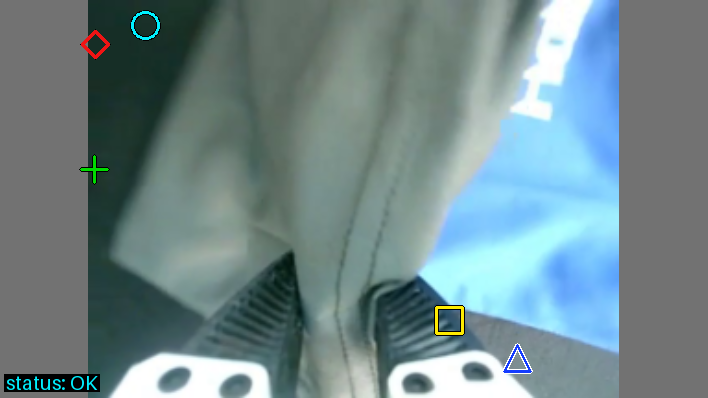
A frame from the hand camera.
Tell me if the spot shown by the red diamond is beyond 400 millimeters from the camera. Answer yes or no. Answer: no
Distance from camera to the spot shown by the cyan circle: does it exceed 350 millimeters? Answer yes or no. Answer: no
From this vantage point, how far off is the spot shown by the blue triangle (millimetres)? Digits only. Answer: 209
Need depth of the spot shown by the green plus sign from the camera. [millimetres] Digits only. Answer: 181
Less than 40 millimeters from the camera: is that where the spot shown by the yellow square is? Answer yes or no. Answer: no
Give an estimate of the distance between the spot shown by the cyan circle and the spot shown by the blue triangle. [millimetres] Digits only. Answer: 254
